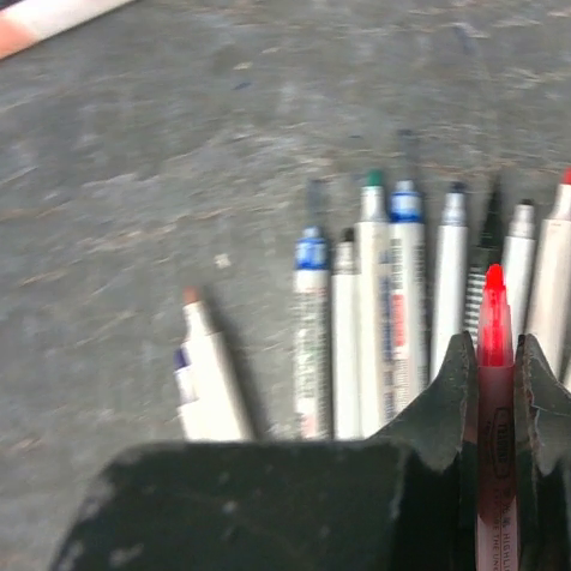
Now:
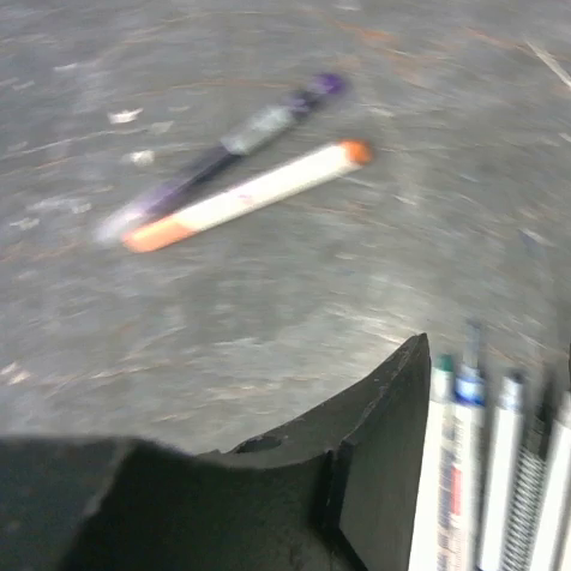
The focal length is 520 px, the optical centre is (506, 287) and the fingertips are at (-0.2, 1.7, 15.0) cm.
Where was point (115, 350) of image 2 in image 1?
out of view
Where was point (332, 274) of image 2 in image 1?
[226, 88]
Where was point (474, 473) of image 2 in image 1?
[417, 299]
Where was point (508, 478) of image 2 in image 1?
[455, 300]
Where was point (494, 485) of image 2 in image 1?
[441, 310]
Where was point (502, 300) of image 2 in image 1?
[433, 105]
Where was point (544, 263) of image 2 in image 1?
[477, 58]
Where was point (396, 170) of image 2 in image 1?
out of view
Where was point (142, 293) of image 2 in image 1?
out of view
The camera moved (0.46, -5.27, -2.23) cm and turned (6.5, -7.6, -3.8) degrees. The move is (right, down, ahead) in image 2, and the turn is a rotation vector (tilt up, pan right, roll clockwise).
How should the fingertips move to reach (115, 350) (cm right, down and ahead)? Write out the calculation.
In image 1: out of view, so can't triangulate
Estimated depth ≈ 25.3 cm
Right of the camera ≈ -19.3 cm
Down from the camera ≈ 3.1 cm
From the fingertips = (right, down, depth) − fingertips = (-19.3, 3.1, 25.3) − (-0.2, 1.7, 15.0) = (-19.1, 1.4, 10.3) cm
Would the fingertips close on that exact spot? no
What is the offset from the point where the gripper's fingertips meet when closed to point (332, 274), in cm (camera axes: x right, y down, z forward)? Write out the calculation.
In image 1: (226, 88)
Lens distortion: small
With the camera's turn undone = (226, 88) rotated by (-6.5, 7.6, 3.8) degrees = (328, 148)
Shift in y = 148 − 274 = -126 px
Pixels from centre = 148 − 287 = -139 px
Depth = (focal length × move down − pixels from centre × move ahead) ÷ shift = (520 × (-5.27) − (-139) × (-2.23)) ÷ (-126) = (-2740.4 − 309.97) ÷ (-126) = -3050.37 ÷ (-126) = 24.2 cm
Right of the camera = (x − centre x) × depth ÷ focal length = (332 − 506) × 24.2 ÷ 520 = -8.1 cm
Down from the camera = (y − centre y) × depth ÷ focal length = (274 − 287) × 24.2 ÷ 520 = -0.6 cm
From the fingertips = (right, down, depth) − fingertips = (-8.1, -0.6, 24.2) − (-0.2, 1.7, 15.0) = (-7.9, -2.3, 9.2) cm
Would the fingertips close on that exact spot? no
